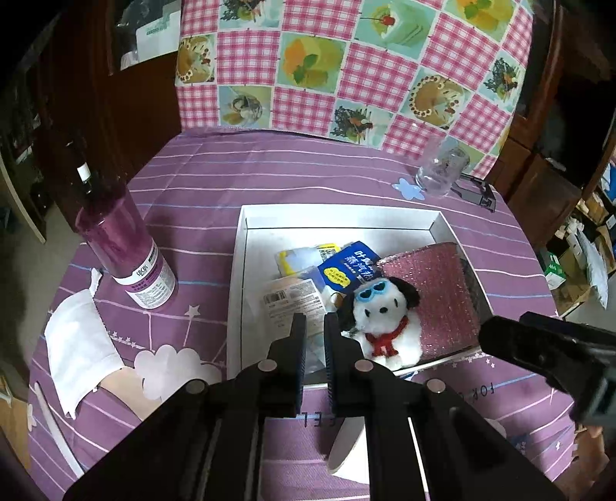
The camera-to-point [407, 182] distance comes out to sixteen inches.
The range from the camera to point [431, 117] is fifteen inches.
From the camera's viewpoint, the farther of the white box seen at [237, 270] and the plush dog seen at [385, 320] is the white box.
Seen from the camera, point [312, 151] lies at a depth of seventeen inches.
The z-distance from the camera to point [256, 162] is fifteen inches.
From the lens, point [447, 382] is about eight inches away.
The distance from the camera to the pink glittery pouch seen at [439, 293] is seven inches.
